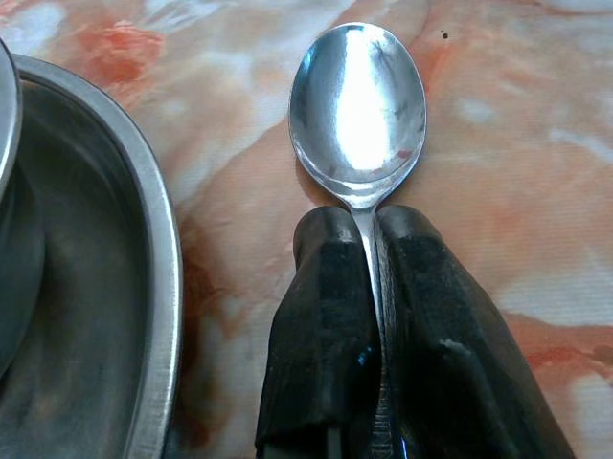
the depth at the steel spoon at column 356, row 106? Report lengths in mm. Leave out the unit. 129
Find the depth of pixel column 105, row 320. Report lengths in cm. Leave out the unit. 10.2
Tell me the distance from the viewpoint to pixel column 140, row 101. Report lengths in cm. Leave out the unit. 14.9
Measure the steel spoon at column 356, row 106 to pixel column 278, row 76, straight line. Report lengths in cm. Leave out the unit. 3.7
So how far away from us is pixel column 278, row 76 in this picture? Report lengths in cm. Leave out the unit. 14.7
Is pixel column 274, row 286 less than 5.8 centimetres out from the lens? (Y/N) N
